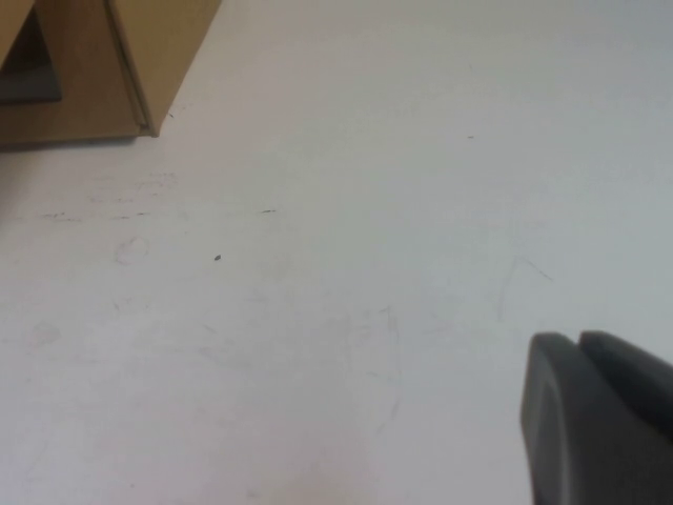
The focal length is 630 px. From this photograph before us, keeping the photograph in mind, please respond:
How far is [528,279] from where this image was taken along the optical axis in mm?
326

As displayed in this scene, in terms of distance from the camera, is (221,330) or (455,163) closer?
(221,330)

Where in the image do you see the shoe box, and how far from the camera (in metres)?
(117, 63), 0.429 metres

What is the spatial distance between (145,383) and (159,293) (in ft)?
0.199

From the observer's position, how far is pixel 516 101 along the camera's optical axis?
46.6 centimetres

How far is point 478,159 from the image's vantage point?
0.413 meters

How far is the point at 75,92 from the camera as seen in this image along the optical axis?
445 mm

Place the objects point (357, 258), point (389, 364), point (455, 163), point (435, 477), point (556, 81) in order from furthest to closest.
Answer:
point (556, 81), point (455, 163), point (357, 258), point (389, 364), point (435, 477)

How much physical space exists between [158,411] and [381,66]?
353 mm

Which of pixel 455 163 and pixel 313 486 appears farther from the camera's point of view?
pixel 455 163

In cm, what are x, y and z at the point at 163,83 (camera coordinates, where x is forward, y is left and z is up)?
(48.3, 12.4, 13.3)

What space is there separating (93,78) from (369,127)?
19.3cm

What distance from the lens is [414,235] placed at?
36.0cm

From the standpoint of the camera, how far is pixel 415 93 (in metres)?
0.488

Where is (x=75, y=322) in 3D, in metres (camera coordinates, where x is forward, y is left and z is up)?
(0.328, 0.130, -0.032)

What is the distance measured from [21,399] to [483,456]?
206 millimetres

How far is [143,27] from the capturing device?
0.445 meters

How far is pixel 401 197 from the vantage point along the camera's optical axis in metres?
0.388
